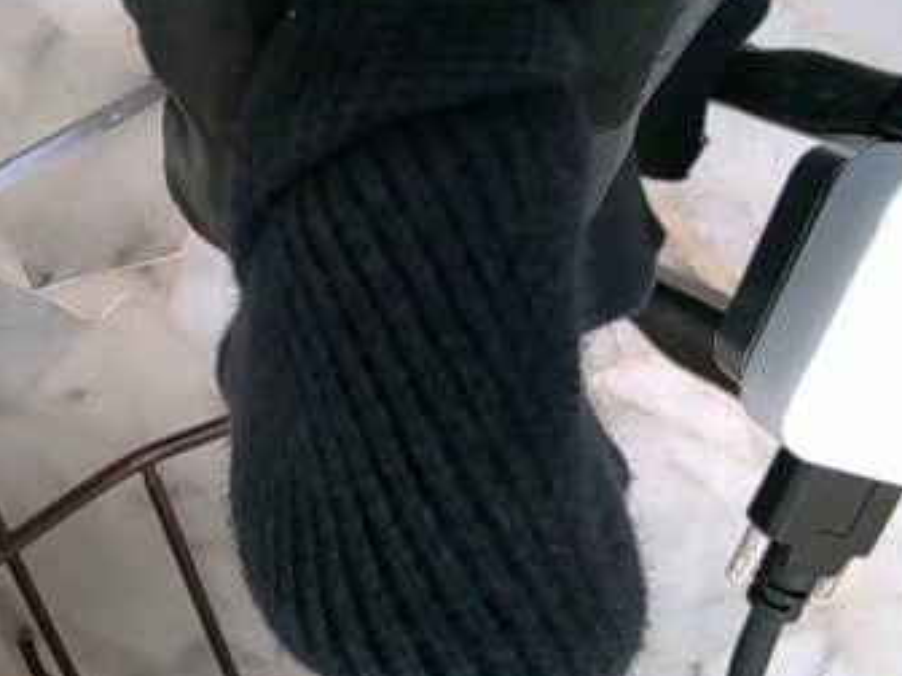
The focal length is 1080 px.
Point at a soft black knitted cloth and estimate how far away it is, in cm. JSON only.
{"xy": [436, 543], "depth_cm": 5.0}
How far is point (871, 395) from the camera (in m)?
0.148
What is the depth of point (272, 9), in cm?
6.3
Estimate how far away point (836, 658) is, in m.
1.072
